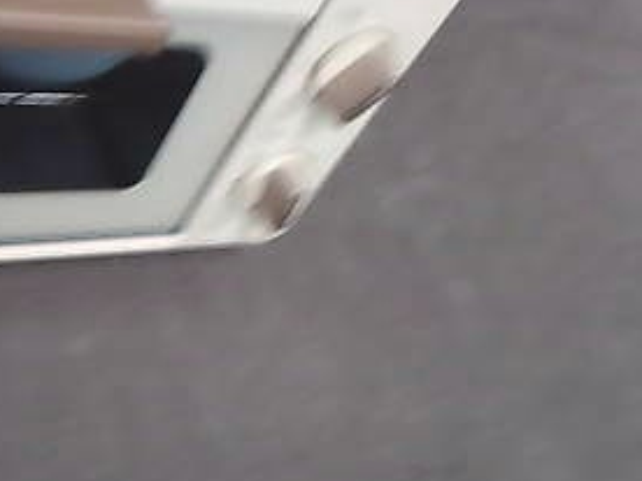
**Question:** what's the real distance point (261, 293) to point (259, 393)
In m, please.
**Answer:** Approx. 0.064 m.

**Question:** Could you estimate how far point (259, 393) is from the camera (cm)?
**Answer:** Approx. 51.8 cm.

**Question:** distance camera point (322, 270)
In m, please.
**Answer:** Approx. 0.596 m.

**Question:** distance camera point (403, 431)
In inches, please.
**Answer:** Approx. 21.6 in.

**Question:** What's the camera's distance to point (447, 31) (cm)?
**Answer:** Approx. 81.8 cm.

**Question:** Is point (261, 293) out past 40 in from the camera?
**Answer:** No.

